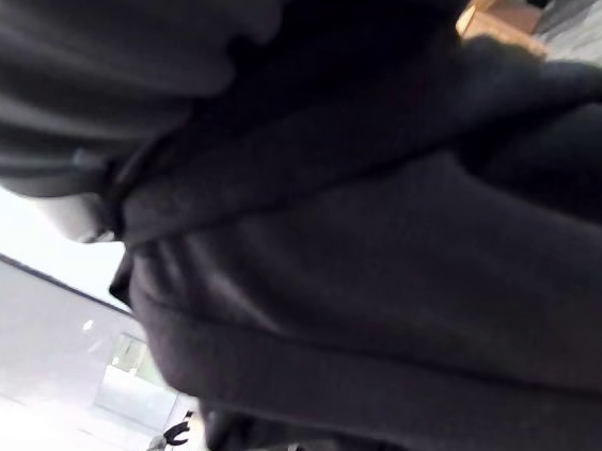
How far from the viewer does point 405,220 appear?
0.067 meters

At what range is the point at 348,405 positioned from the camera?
0.223ft

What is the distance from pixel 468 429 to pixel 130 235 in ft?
0.279

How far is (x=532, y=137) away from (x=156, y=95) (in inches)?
2.98

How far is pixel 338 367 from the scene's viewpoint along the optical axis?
7.0 cm

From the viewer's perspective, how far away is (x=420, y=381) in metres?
0.064

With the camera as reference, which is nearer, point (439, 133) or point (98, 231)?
point (439, 133)

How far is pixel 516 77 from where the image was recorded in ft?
0.224

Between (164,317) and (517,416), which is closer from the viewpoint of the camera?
(517,416)

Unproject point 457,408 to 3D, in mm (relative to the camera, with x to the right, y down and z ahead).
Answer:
(30, 35, 61)

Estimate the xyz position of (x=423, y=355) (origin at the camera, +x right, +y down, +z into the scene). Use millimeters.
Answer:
(25, 26, 65)

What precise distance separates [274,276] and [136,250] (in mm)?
38

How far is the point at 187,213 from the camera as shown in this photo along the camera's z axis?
0.076 m

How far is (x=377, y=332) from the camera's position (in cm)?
6.8

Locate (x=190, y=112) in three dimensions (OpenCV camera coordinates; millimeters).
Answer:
(-24, -25, 76)

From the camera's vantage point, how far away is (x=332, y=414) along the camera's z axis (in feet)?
0.227

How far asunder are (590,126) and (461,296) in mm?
42

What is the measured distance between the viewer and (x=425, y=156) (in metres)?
0.070

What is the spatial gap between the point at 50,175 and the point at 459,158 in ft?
0.292

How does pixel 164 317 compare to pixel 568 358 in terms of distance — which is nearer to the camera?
pixel 568 358
